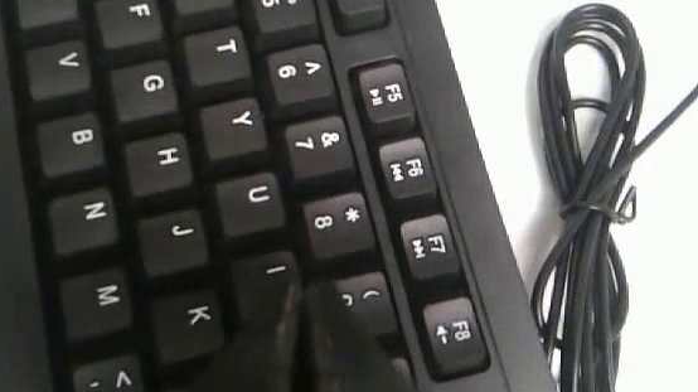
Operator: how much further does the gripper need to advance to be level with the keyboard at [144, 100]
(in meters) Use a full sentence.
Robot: Only counting the approach direction, the keyboard at [144, 100] is forward of the fingertip plane by 0.045 meters.
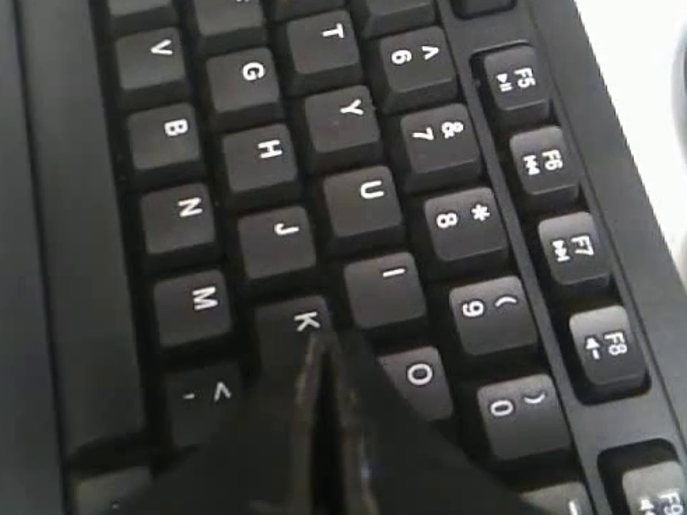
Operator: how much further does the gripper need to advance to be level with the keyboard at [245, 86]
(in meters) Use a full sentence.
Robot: Only counting the approach direction, the keyboard at [245, 86] is forward of the fingertip plane by 0.049 meters.
